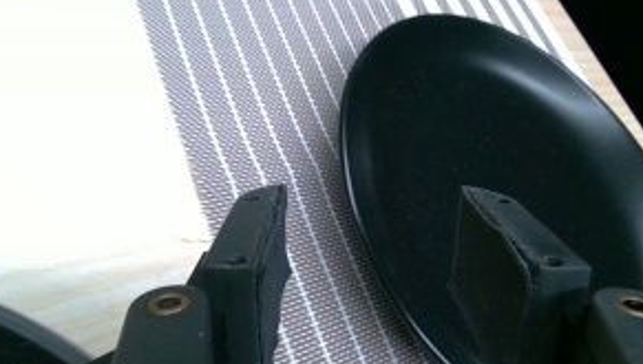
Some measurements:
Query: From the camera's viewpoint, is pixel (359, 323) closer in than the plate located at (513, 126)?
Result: yes
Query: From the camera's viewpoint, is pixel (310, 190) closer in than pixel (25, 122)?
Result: no
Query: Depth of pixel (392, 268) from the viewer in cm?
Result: 18.3cm
